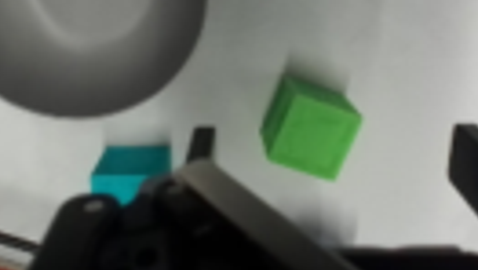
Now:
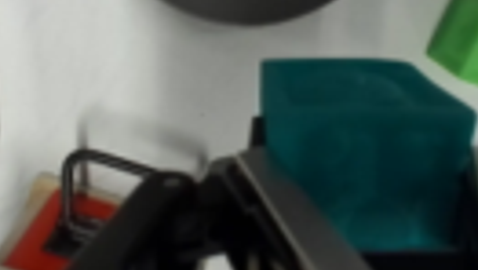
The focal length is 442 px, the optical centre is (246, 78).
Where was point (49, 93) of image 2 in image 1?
out of view
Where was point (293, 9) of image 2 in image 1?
[118, 104]
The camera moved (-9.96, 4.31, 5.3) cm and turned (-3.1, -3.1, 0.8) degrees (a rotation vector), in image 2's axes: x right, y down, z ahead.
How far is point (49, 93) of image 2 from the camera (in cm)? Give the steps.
Match in image 1: out of view, so can't triangulate
Estimated depth ~ 33.1 cm
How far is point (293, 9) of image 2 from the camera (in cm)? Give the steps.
Match in image 1: (118, 104)
Lens distortion: small
With the camera's turn undone = (118, 104) rotated by (3.1, 3.1, -0.8) degrees = (144, 81)
Disparity in x = 144 - 293 = -149 px
Pixels from centre = 144 - 246 = -102 px
Depth = (focal length * move right - pixels from centre * move ahead) / disparity = (442 * (-9.96) - (-102) * 5.3) / (-149) = (-4402.32 - (-540.6)) / (-149) = -3861.72 / (-149) = 25.9 cm
